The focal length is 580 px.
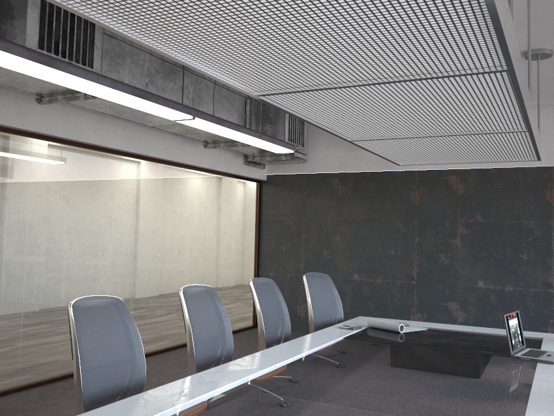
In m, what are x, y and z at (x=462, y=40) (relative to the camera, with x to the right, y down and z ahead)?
(0.75, -0.67, 2.34)

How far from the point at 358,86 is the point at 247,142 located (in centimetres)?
291

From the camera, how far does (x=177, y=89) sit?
586cm

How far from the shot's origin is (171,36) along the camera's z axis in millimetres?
2339

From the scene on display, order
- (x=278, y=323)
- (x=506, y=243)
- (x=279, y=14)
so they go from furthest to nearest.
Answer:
1. (x=506, y=243)
2. (x=278, y=323)
3. (x=279, y=14)

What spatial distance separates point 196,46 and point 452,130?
2.42 m

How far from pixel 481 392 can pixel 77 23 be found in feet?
11.9

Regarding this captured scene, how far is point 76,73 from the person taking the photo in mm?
3560

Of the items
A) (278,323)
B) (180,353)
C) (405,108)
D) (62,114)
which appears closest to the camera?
(405,108)

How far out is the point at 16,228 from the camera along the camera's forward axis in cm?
537

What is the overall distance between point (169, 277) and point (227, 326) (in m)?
3.65

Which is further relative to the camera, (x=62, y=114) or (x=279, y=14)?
(x=62, y=114)

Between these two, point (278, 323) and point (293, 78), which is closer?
point (293, 78)

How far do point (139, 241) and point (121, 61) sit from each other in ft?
8.38

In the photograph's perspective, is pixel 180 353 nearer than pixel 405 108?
No

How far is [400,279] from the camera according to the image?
8.62 meters

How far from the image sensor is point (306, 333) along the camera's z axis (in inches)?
362

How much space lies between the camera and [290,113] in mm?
3698

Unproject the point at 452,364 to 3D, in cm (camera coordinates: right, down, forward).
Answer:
(108, 97, 363)

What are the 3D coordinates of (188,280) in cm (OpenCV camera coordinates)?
(-120, 99, 790)

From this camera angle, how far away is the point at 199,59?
2.65 metres

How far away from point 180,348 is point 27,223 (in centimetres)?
300

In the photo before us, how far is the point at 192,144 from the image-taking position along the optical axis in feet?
25.4
